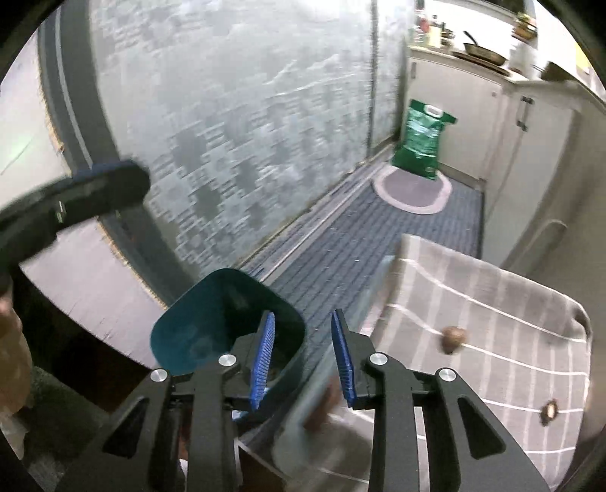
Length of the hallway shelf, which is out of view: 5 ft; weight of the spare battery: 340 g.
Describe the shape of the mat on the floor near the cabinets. The mat has a rounded, oval-like outline.
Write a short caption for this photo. Gripper above a bin beside a cloth-covered table in a kitchen
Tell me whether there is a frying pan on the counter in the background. Yes, there is.
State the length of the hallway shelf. The hallway shelf is 5 ft long.
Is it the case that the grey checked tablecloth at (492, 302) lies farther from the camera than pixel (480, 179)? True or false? false
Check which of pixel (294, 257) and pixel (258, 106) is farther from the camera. pixel (294, 257)
